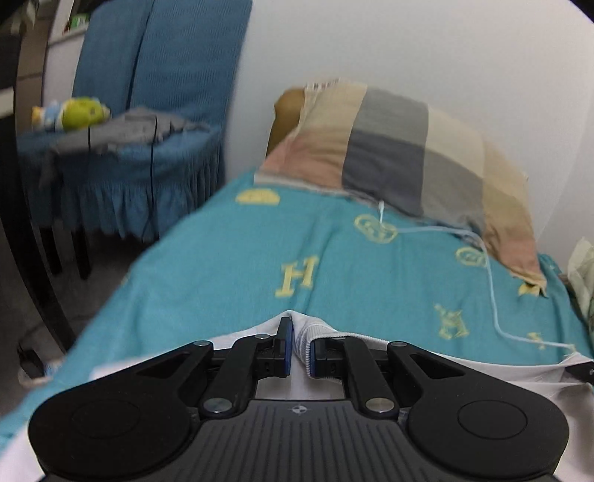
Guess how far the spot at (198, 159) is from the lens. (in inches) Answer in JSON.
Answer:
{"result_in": 23.2}
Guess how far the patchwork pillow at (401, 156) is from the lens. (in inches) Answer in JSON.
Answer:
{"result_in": 20.5}
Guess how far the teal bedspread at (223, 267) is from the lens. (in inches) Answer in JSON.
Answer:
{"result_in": 10.4}
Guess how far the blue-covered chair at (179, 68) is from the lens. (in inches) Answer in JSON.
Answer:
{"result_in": 25.9}
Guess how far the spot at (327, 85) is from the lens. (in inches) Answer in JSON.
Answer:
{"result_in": 24.5}
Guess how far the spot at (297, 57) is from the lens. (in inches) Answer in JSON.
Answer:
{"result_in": 26.4}
